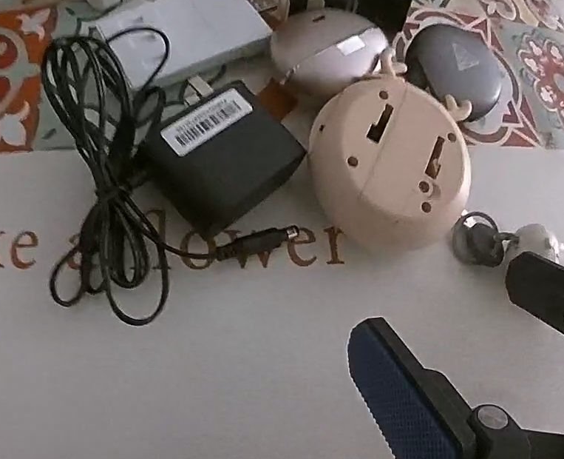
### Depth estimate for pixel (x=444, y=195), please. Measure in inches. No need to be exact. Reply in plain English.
From where the picture was taken, pixel (x=444, y=195) is about 7 inches away.

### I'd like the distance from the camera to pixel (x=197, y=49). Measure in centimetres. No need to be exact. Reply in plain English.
Measured from the camera, pixel (x=197, y=49) is 20 centimetres away.

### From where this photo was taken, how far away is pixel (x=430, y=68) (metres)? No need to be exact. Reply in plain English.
The range from the camera to pixel (x=430, y=68) is 0.20 metres.

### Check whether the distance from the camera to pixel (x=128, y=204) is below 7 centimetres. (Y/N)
N

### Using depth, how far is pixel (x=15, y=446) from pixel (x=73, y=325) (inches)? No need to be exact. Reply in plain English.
The estimated distance from pixel (x=73, y=325) to pixel (x=15, y=446) is 2 inches.

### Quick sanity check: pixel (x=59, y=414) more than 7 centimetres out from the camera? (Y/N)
Y

